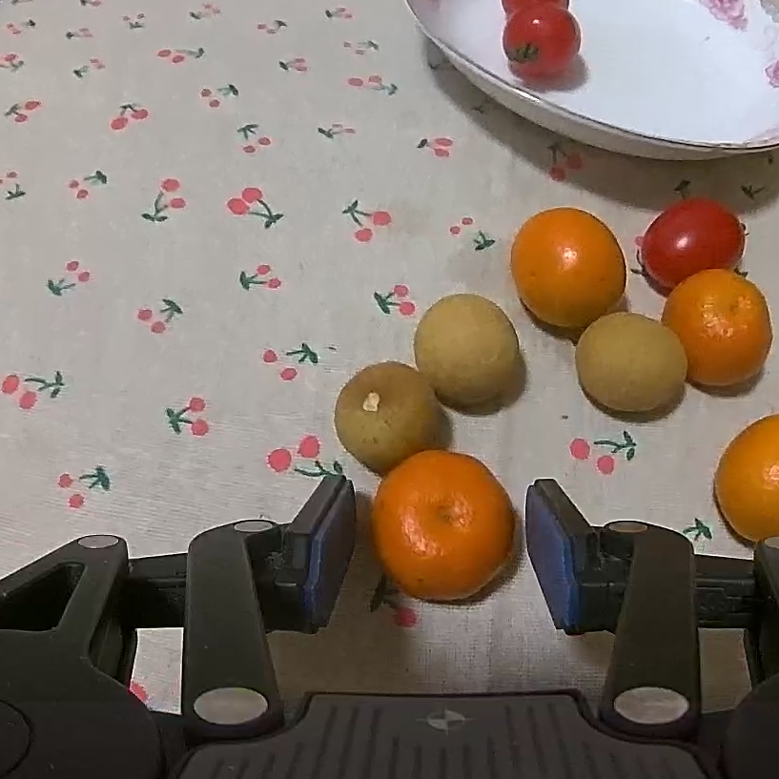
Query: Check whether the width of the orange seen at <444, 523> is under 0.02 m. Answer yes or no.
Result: no
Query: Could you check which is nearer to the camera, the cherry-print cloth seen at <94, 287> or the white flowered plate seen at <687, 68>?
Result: The cherry-print cloth sits closer.
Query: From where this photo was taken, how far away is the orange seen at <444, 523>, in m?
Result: I'd say 0.153 m.
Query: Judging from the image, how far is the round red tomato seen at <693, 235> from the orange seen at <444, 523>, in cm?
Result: Around 12.4 cm, point to point.
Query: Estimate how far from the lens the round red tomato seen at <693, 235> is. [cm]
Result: Estimated at 21.5 cm.
